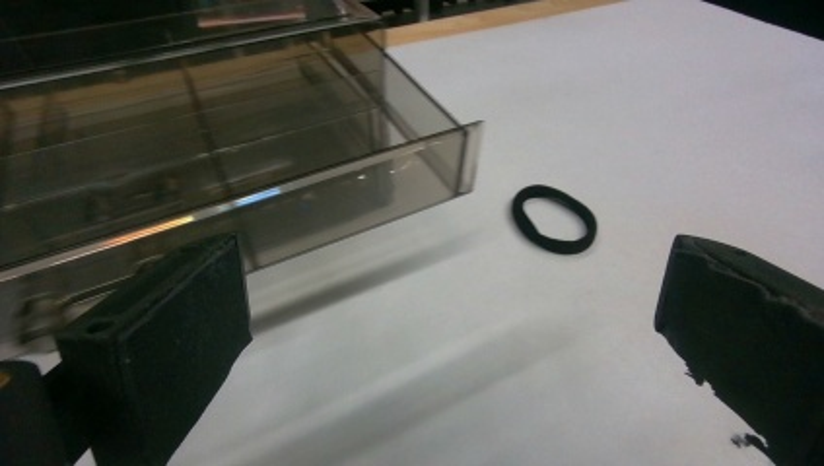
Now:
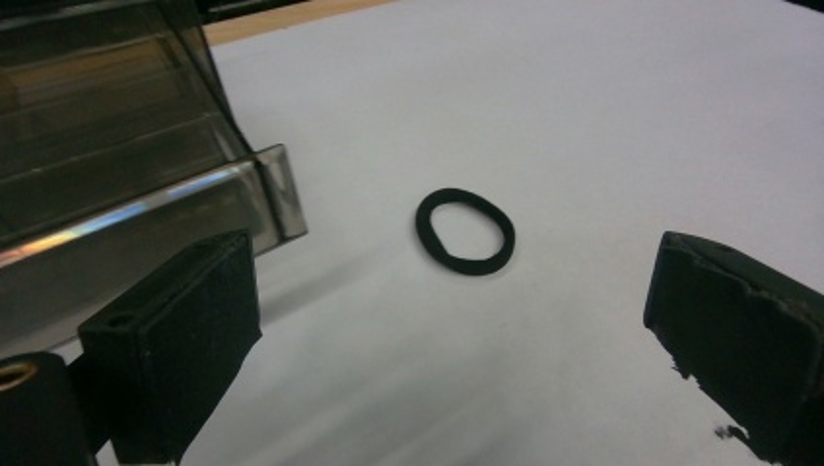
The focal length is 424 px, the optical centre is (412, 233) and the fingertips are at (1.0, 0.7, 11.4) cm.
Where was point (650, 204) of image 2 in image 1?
[711, 209]
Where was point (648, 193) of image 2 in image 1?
[709, 200]
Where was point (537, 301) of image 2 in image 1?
[617, 277]
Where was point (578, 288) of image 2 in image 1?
[651, 270]
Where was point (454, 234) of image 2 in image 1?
[545, 220]
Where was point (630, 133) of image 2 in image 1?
[692, 150]
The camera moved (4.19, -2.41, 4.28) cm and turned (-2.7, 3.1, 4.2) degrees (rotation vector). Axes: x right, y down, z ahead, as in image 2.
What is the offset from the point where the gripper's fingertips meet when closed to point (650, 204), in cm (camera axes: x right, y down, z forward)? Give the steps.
Match in image 1: (711, 209)
Lens distortion: small
Without the rotation = (711, 209) rotated by (2.7, -3.1, -4.2) degrees = (676, 170)
Shift in y = 170 - 204 = -34 px
Pixels from centre = 170 - 233 = -63 px
Depth = (focal length * move down - pixels from centre * move ahead) / shift = (424 * (-2.41) - (-63) * 4.28) / (-34) = (-1021.84 - (-269.64)) / (-34) = -752.2 / (-34) = 22.1 cm
Right of the camera = (x - centre x) * depth / focal length = (650 - 412) * 22.1 / 424 = 12.4 cm
Down from the camera = (y - centre y) * depth / focal length = (204 - 233) * 22.1 / 424 = -1.5 cm
Offset = (right, down, depth) - fingertips = (12.4, -1.5, 22.1) - (1.0, 0.7, 11.4) = (11.4, -2.2, 10.7) cm
Between the fingers? no
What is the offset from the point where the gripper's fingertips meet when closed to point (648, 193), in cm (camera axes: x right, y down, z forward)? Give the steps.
Match in image 1: (709, 200)
Lens distortion: small
Without the rotation = (709, 200) rotated by (2.7, -3.1, -4.2) degrees = (674, 161)
Shift in y = 161 - 193 = -32 px
Pixels from centre = 161 - 233 = -72 px
Depth = (focal length * move down - pixels from centre * move ahead) / shift = (424 * (-2.41) - (-72) * 4.28) / (-32) = (-1021.84 - (-308.16)) / (-32) = -713.68 / (-32) = 22.3 cm
Right of the camera = (x - centre x) * depth / focal length = (648 - 412) * 22.3 / 424 = 12.4 cm
Down from the camera = (y - centre y) * depth / focal length = (193 - 233) * 22.3 / 424 = -2.1 cm
Offset = (right, down, depth) - fingertips = (12.4, -2.1, 22.3) - (1.0, 0.7, 11.4) = (11.4, -2.8, 10.9) cm
Between the fingers? no
